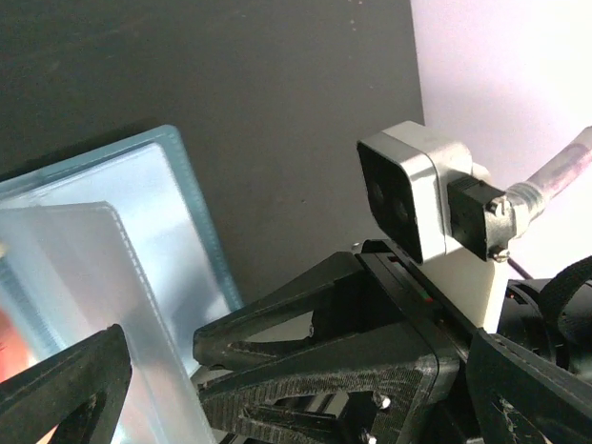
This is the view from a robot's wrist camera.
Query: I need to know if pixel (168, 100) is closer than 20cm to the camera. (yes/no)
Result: Yes
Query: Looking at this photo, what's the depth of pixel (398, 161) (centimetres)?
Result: 12.1cm
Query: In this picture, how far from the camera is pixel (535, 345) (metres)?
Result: 0.157m
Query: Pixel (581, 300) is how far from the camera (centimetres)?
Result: 16.9cm
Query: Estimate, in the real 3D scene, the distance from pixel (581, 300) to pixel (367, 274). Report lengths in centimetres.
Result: 10.0cm
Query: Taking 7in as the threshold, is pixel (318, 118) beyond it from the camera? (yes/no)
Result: Yes
